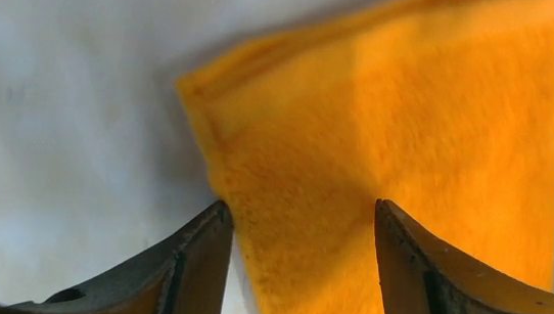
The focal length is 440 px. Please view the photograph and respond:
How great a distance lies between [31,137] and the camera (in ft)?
0.424

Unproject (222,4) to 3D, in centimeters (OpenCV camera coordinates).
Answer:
(-1.6, -4.6, 13.4)

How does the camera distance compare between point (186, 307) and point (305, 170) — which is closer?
point (186, 307)

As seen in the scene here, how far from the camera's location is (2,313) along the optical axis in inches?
1.66

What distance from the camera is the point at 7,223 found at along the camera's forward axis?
134 mm

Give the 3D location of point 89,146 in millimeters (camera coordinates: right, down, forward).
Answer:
(-56, -3, 135)

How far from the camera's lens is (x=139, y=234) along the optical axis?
14.8 centimetres

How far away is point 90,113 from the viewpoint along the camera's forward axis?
13.2cm

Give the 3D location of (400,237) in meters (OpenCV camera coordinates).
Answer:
(0.031, 0.021, 0.111)

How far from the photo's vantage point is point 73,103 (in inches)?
5.12

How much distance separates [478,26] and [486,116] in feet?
0.117

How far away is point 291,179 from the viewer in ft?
0.484

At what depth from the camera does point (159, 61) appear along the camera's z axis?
13.4cm

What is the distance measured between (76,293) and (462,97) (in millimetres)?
141

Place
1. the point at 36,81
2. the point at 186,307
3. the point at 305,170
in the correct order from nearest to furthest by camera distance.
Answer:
the point at 186,307 < the point at 36,81 < the point at 305,170

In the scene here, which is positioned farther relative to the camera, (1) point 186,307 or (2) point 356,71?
(2) point 356,71

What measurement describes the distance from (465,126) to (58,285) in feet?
0.503

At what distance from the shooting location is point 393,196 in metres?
0.164

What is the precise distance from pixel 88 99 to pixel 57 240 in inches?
1.79

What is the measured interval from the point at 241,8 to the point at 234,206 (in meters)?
0.062

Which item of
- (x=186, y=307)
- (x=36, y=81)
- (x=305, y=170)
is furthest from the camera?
(x=305, y=170)

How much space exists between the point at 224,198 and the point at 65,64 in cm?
6.0
